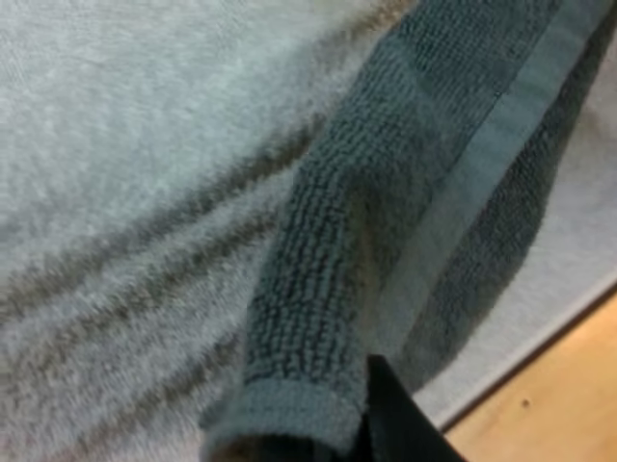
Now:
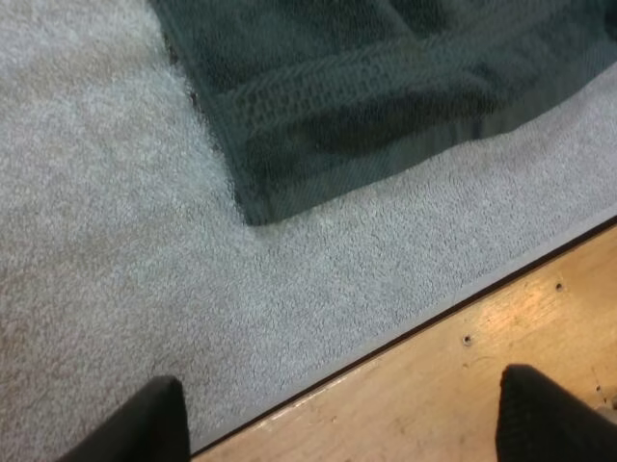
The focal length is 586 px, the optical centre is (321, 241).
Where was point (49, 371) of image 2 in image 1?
out of view
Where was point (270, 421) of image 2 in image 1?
out of view
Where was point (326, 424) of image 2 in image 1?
out of view
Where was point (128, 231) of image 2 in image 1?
out of view
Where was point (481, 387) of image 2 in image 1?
out of view
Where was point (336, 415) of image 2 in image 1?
out of view
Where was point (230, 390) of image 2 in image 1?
out of view
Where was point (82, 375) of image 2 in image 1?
out of view
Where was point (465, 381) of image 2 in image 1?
out of view
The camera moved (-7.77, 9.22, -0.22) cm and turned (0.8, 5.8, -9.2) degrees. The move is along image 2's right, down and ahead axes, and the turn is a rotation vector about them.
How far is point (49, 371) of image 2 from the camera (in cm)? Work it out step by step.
Same point in image 1: out of view, so can't triangulate
Depth by eye ≈ 26.0 cm
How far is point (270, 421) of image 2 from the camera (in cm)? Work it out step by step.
Same point in image 1: out of view, so can't triangulate
Depth by eye ≈ 28.6 cm
